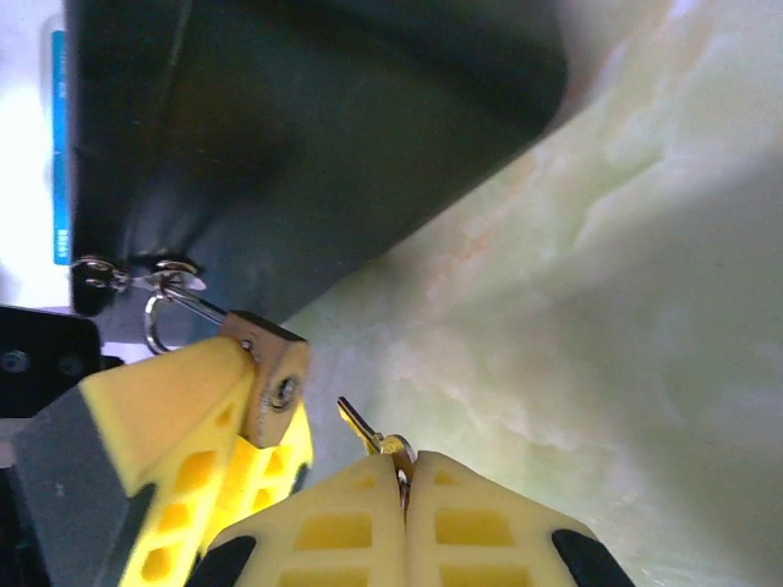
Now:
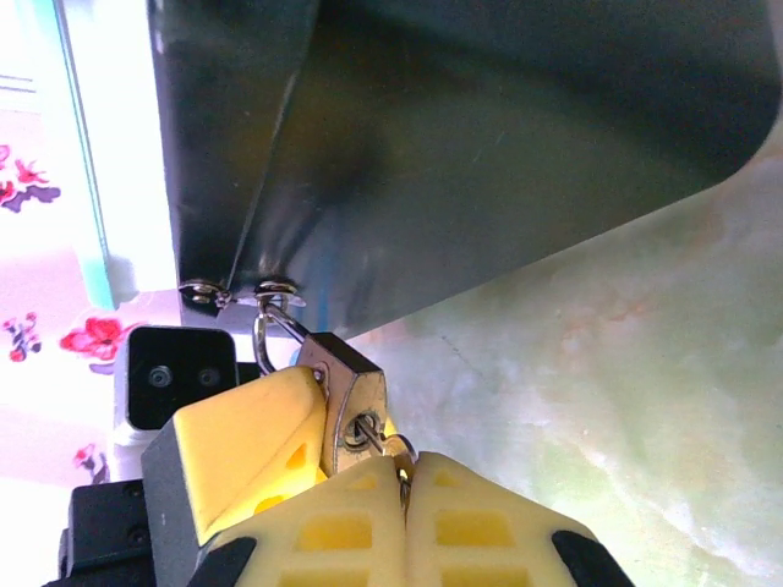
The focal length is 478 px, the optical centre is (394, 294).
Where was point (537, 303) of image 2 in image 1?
[405, 263]
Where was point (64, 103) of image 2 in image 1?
out of view
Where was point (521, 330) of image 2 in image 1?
[393, 292]
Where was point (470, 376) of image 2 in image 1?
[351, 349]
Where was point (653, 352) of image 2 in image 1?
[493, 280]
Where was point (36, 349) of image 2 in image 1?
out of view
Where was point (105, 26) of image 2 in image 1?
out of view
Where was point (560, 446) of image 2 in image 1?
[426, 391]
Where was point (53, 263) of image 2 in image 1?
out of view
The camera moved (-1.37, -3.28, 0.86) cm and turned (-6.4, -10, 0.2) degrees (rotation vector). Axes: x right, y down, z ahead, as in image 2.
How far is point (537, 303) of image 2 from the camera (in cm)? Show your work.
Same point in image 1: (405, 263)
Lens distortion: small
With the camera's turn undone = (405, 263) rotated by (6.4, 10, -0.2) degrees = (490, 207)
Shift in y = 207 - 303 = -96 px
Pixels from centre = 207 - 294 = -87 px
Depth = (focal length * move down - pixels from centre * move ahead) / shift = (478 * (-3.28) - (-87) * 0.86) / (-96) = (-1567.84 - (-74.82)) / (-96) = -1493.02 / (-96) = 15.6 cm
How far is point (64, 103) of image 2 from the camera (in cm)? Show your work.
Same point in image 1: out of view, so can't triangulate
Depth ~ 27.7 cm
